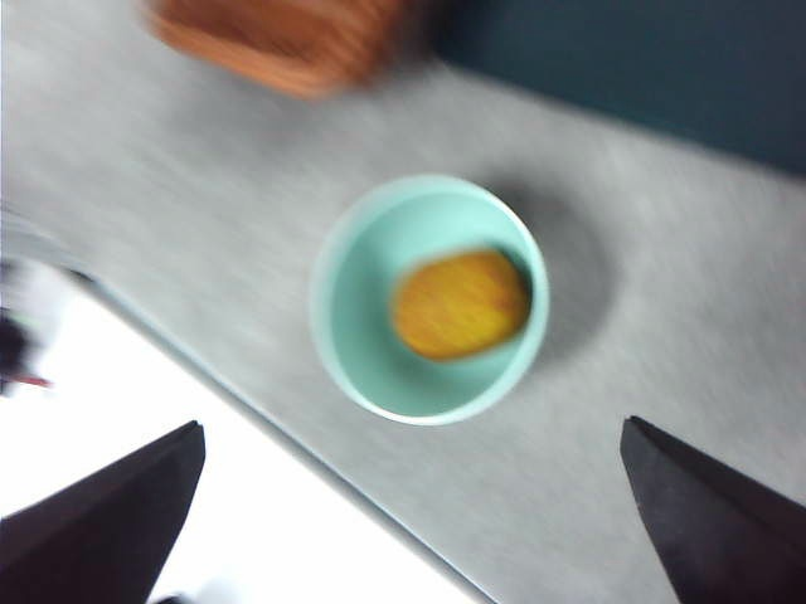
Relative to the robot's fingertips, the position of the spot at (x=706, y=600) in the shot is lower.
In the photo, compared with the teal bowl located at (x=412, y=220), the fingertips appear lower.
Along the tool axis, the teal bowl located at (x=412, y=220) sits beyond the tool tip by 7.5 in.
